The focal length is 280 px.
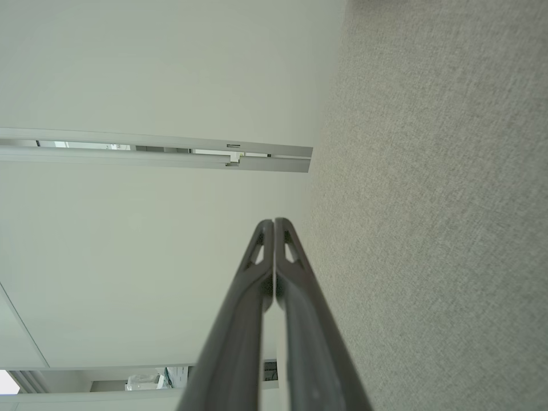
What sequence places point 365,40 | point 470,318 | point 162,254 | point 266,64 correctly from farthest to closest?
point 162,254 → point 266,64 → point 365,40 → point 470,318

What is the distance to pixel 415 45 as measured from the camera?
0.20 m

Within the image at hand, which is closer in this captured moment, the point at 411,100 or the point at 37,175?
the point at 411,100

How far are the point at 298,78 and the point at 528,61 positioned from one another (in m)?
0.61

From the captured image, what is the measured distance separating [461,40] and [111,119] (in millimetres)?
748

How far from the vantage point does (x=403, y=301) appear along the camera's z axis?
8.17 inches

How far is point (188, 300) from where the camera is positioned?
3.517 ft

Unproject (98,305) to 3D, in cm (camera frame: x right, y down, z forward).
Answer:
(-66.2, 37.6, 102.9)

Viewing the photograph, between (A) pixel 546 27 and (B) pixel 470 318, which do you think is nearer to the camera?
(A) pixel 546 27

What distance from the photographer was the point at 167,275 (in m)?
0.99

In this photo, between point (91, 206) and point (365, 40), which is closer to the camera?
point (365, 40)

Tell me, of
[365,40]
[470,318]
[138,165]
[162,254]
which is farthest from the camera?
[162,254]

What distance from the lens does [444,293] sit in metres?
0.17

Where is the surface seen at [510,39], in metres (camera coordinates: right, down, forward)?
(0.117, -0.082, 0.137)

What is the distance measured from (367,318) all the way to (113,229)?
85.0 centimetres

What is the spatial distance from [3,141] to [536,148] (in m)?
1.00

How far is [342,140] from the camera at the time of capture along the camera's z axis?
1.055 ft

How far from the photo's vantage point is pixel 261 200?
2.842ft

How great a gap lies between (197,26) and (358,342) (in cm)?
67.3

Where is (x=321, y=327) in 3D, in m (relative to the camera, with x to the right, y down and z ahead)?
(0.011, 0.028, 0.064)

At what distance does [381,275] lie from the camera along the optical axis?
235 millimetres

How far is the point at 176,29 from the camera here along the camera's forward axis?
60.6cm

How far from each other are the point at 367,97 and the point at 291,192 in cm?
59.7
